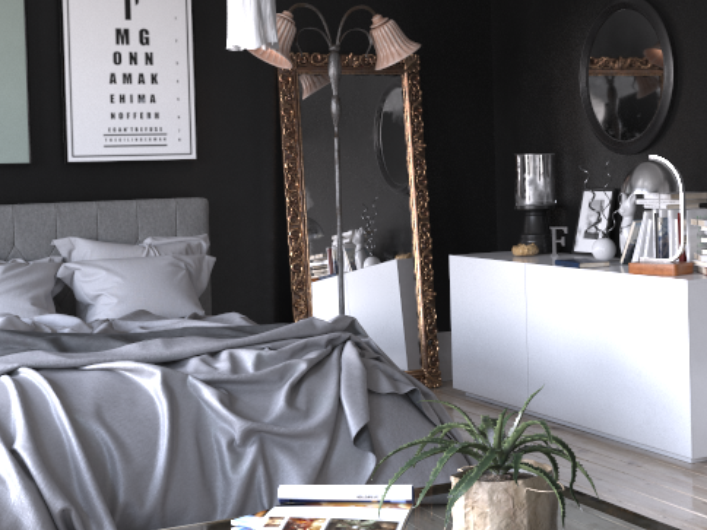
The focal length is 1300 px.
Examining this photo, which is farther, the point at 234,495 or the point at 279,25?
the point at 279,25

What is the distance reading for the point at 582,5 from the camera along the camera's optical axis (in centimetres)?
774

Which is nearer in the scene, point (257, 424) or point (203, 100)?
point (257, 424)

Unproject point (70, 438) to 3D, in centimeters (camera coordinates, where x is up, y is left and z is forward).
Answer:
(-64, 104, 497)

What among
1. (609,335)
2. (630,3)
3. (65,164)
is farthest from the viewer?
(65,164)

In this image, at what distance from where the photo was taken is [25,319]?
6.45m

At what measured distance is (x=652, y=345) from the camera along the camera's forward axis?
6.24m

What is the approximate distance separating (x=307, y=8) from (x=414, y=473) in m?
3.82

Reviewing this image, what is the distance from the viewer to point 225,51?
8043 mm

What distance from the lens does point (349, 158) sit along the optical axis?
8324 millimetres

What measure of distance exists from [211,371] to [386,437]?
0.77 metres

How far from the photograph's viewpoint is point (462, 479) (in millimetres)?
2876

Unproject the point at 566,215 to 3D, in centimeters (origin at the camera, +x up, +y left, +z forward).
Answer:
(31, -133, 806)

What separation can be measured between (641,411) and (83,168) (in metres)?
3.55

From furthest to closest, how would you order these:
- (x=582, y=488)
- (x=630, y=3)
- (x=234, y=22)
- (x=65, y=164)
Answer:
(x=65, y=164) > (x=630, y=3) > (x=582, y=488) > (x=234, y=22)

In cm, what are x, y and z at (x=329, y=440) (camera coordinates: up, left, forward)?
(-70, 9, 531)

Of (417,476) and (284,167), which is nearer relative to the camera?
(417,476)

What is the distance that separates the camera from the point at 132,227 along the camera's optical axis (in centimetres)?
771

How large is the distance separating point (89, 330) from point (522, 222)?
3.27 m

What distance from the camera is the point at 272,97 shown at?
26.8 ft

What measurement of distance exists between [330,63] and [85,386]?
3016 mm

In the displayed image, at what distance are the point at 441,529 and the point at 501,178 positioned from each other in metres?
5.76

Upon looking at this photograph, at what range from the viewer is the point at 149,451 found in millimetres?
5089
